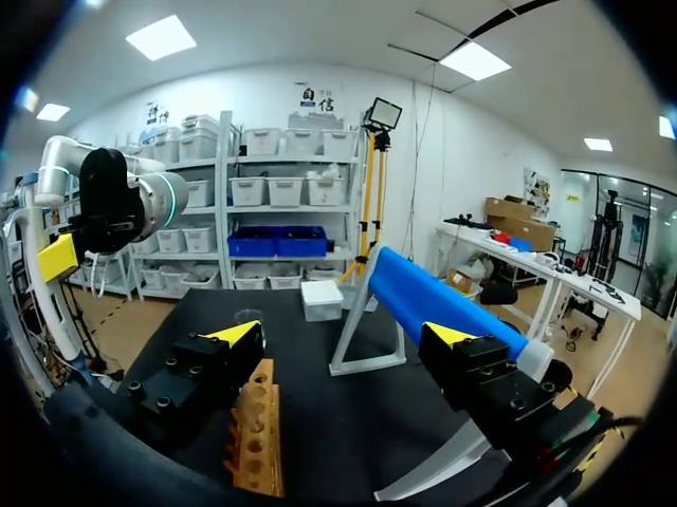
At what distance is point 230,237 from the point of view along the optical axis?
1.759m

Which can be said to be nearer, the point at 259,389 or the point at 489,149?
the point at 259,389

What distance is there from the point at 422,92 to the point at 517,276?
2743 millimetres

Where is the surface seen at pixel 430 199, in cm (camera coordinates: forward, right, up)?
(259.6, 108.4, 60.0)

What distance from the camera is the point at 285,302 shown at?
67.6 cm

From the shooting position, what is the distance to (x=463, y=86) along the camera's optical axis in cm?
199.7

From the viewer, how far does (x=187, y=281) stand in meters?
1.658

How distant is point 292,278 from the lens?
190.0 cm

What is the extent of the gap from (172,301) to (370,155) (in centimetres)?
238.6

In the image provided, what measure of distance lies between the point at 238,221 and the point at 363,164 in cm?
141.3

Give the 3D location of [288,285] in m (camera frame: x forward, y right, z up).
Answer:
(1.904, -0.483, -0.340)

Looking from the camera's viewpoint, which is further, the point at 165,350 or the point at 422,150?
the point at 422,150

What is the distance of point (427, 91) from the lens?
2.231 m

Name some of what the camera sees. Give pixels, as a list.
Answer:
- rack (255, 445)

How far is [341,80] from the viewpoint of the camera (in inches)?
79.69

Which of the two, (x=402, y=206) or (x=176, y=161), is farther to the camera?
(x=402, y=206)

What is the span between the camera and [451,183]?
2607 millimetres

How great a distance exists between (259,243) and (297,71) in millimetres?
1964
